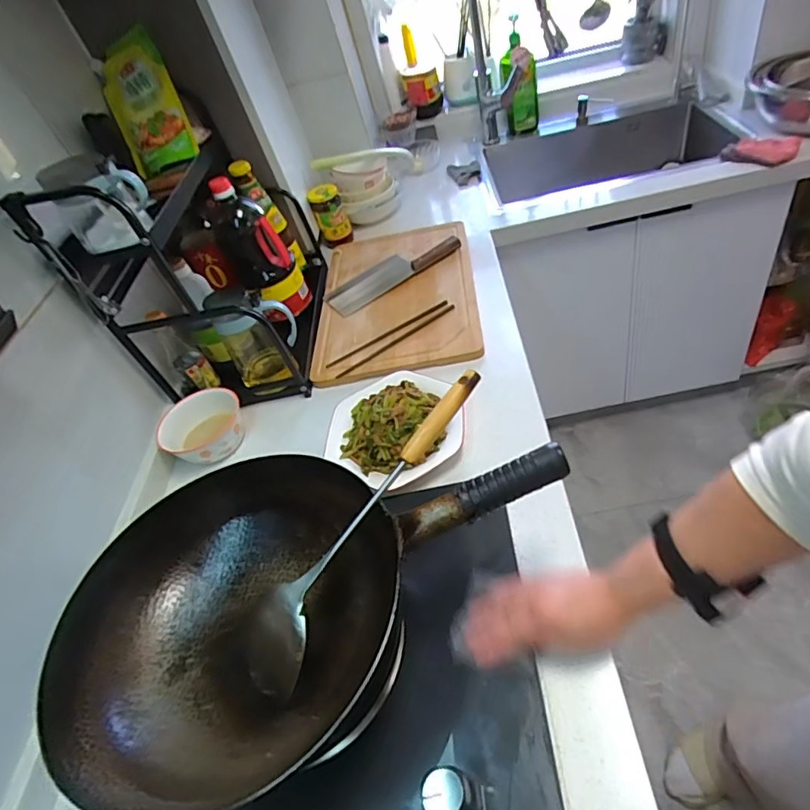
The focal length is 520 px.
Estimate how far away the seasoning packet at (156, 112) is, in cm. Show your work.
Opposite edges: (119, 39), (177, 167)
Real span ≈ 22.2 cm
Span in pixels = √((177 − 119)² + (167 − 39)²) = 141 px
Distance from the camera = focal length × real span ÷ span in pixels = 520 × 22.2 ÷ 141 = 81.9 cm
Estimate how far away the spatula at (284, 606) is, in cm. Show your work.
Opposite edges: (469, 369), (271, 700)
Real span ≈ 38.7 cm
Span in pixels = √((469 − 271)² + (700 − 369)²) = 386 px
Distance from the camera = focal length × real span ÷ span in pixels = 520 × 38.7 ÷ 386 = 52.1 cm
